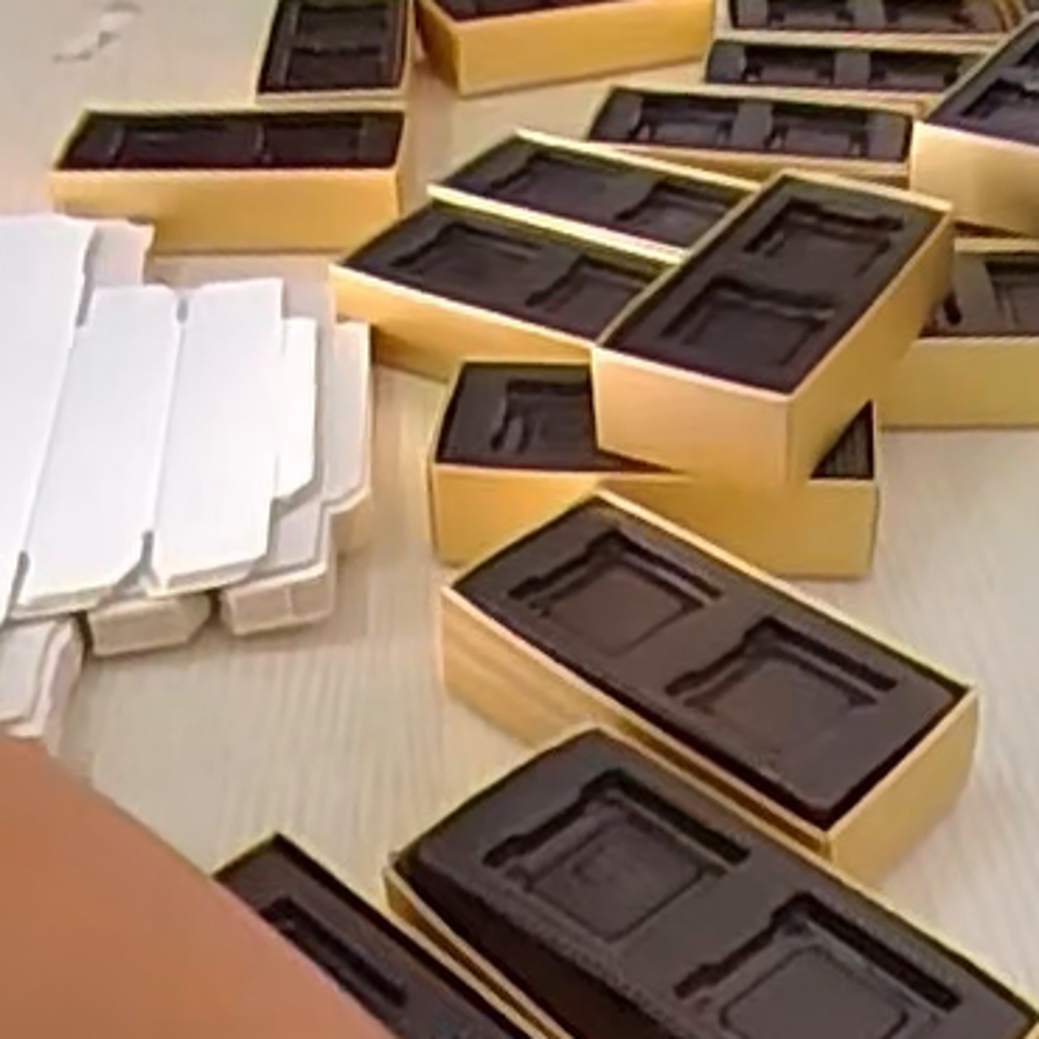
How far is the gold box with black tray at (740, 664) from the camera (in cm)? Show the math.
Edges: (467, 568), (950, 809)
Real size ≈ 12.0 cm
Apparent size = √((950 − 467)² + (809 − 568)²) = 540 px
Focal length ≈ 1760 px
Distance = focal length × real size / apparent size = 1760 × 12.0 / 540 = 39.1 cm
